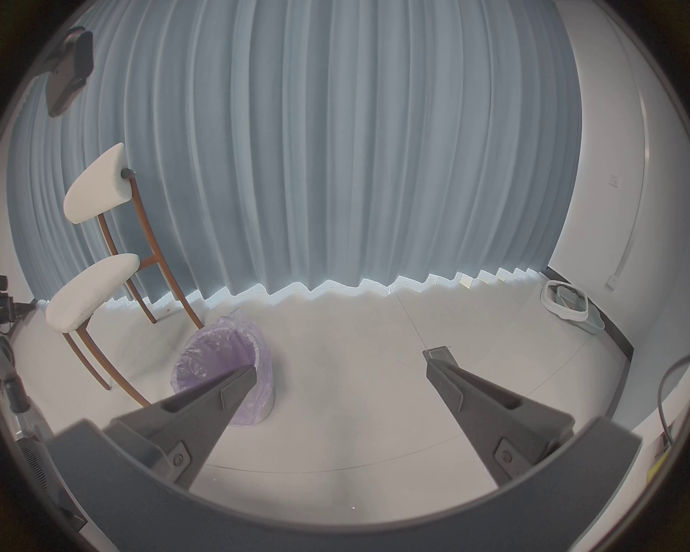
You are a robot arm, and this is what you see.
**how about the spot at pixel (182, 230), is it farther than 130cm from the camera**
No

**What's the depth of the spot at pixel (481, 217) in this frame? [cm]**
80.4cm

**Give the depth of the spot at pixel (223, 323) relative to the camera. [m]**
0.444m

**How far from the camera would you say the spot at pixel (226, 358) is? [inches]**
16.3in

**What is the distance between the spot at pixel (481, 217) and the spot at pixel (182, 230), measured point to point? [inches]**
56.6in

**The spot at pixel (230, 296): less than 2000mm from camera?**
Yes

